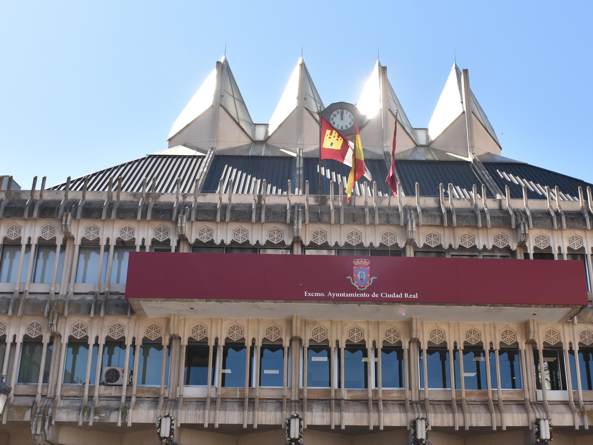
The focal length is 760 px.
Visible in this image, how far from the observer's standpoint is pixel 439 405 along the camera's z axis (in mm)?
25772

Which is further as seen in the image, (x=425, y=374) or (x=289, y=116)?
(x=289, y=116)

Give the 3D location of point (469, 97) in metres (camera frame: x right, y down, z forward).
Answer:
(9.23, -6.67, 40.20)

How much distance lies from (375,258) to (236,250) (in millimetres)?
5656

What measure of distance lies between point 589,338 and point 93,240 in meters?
18.3

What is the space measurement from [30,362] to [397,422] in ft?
41.9

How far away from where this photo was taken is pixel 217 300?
24994 millimetres

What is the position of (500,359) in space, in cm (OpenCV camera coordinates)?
(731, 491, 2677)

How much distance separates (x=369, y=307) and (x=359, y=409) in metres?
3.46

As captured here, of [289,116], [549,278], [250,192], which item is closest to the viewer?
[549,278]

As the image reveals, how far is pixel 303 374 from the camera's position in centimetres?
2623

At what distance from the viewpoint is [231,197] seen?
2884 centimetres

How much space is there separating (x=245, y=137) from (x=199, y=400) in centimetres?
1673

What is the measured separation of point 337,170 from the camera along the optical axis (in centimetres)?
3452

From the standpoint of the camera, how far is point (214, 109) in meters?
38.6

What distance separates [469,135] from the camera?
126 feet

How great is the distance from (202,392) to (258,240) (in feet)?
19.2

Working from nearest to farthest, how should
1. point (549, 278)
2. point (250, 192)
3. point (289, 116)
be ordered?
1. point (549, 278)
2. point (250, 192)
3. point (289, 116)

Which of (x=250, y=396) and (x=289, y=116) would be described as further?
(x=289, y=116)

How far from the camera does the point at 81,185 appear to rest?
3155cm

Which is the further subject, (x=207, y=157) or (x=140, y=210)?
(x=207, y=157)

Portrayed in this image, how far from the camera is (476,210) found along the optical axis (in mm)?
28235

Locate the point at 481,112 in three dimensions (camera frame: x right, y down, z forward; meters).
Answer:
(10.11, -5.97, 40.99)
